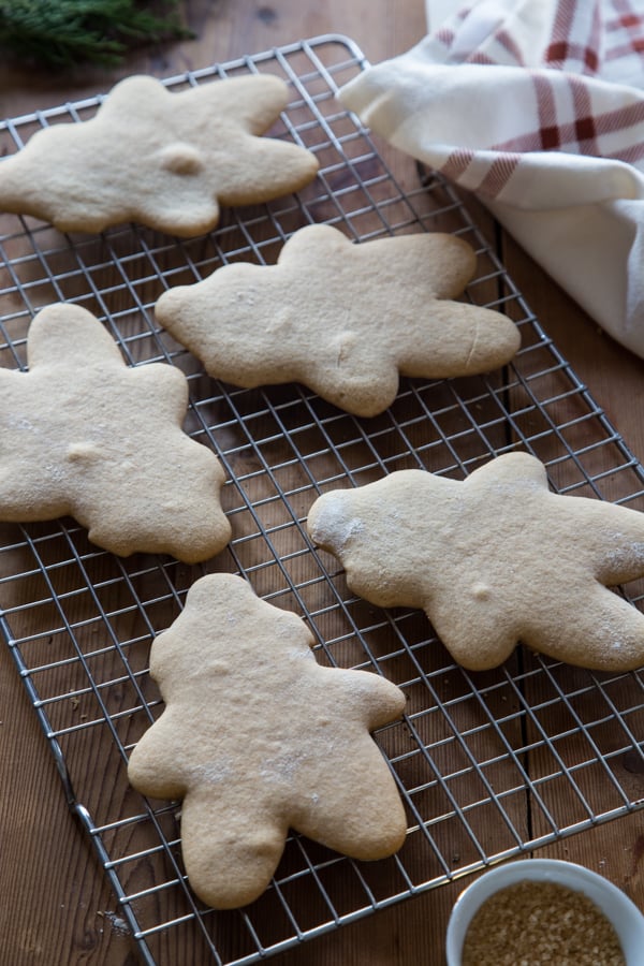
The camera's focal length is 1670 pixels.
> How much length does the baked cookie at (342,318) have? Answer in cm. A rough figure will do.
13
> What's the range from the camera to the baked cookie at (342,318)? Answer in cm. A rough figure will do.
64
